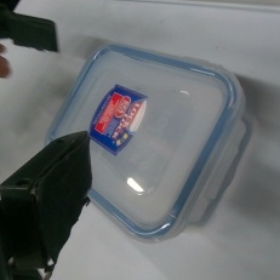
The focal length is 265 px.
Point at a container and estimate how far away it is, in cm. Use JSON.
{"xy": [148, 137], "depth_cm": 13.5}
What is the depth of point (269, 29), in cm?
17.6
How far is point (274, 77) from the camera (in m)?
0.164
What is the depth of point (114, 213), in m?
0.133
